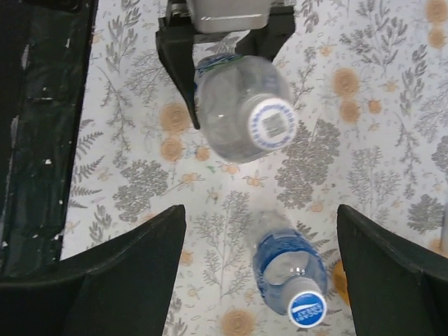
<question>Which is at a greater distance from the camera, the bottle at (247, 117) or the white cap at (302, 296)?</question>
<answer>The white cap.</answer>
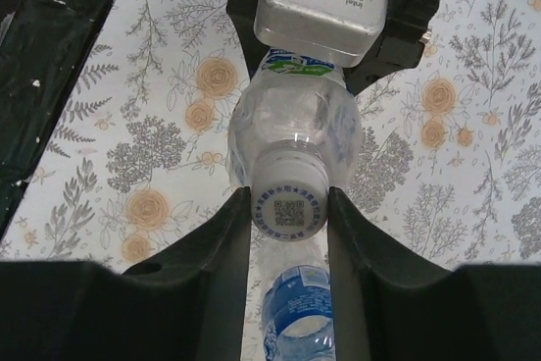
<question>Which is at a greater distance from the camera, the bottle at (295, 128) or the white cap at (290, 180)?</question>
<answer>The bottle.</answer>
